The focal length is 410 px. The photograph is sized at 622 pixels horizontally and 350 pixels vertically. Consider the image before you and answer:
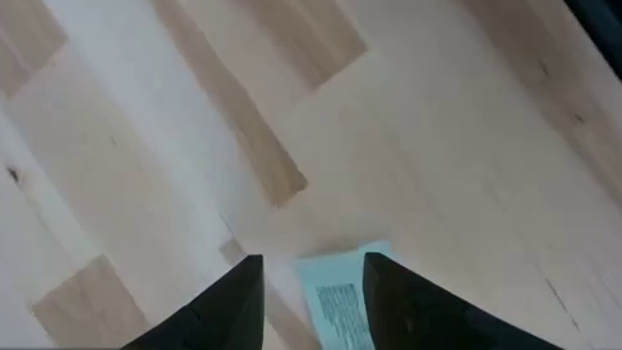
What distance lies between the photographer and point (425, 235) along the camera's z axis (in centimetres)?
14.0

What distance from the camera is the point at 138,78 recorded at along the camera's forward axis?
5.92 inches

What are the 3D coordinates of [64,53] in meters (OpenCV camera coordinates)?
(-0.094, -0.047, 0.154)

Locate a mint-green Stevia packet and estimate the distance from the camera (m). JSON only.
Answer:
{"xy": [341, 314], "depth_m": 0.146}

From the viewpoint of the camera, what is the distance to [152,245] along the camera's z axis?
0.507ft

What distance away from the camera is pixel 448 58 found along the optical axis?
0.135m

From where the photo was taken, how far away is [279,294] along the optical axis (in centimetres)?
14.9

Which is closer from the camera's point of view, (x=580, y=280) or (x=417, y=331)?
(x=417, y=331)

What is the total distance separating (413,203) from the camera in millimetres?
140

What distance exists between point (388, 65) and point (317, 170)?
41 mm

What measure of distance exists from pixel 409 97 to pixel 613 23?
59 mm

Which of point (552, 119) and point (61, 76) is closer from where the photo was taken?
point (552, 119)

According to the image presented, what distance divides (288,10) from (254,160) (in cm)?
5.1

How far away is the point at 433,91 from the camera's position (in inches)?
5.39

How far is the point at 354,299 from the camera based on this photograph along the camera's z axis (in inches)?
5.69

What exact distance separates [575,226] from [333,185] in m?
0.076

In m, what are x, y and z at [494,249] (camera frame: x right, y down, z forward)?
(0.060, 0.025, 0.138)

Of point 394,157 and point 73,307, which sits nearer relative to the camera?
point 394,157
